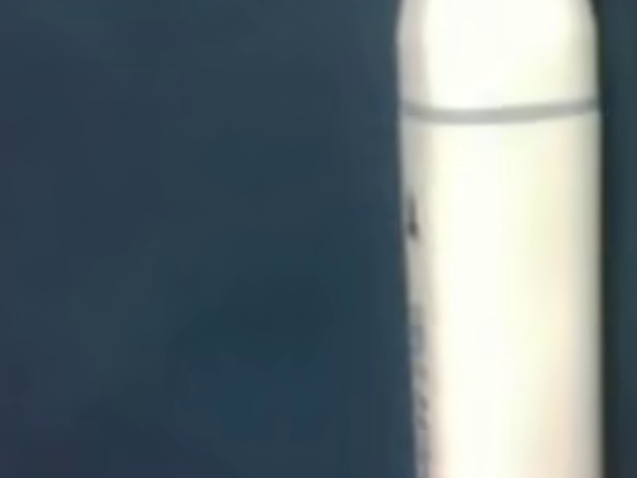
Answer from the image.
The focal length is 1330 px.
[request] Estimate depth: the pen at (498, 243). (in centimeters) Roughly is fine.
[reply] 12
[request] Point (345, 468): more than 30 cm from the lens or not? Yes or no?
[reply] No
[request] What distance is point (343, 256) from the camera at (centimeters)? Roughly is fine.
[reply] 14
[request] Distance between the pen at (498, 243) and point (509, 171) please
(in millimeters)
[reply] 7
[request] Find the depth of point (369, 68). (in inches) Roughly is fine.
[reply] 5
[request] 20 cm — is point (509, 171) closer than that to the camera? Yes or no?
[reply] Yes
